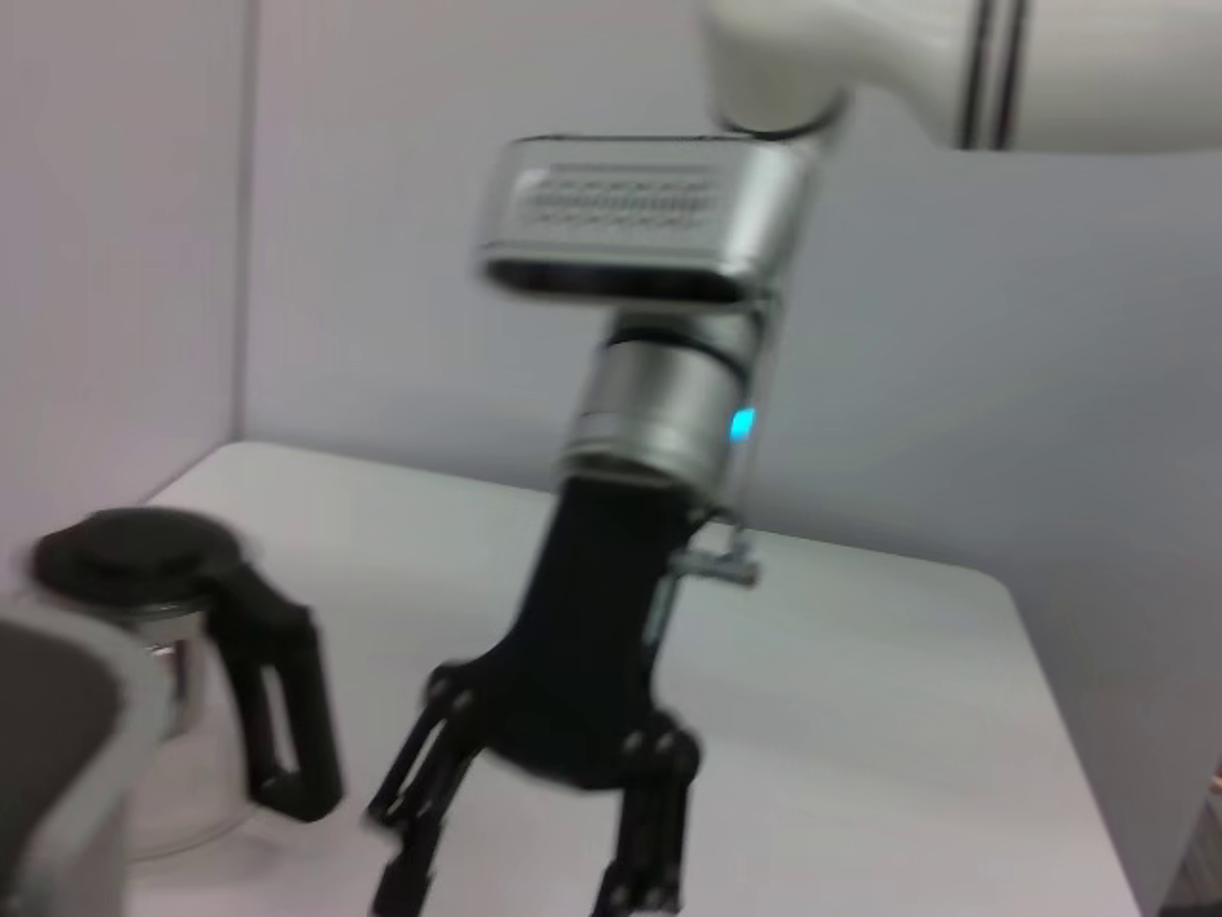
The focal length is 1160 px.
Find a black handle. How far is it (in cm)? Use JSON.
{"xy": [260, 631], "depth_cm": 45.1}
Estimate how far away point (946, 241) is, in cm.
78.2
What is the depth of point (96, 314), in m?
0.679
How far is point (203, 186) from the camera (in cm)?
76.9
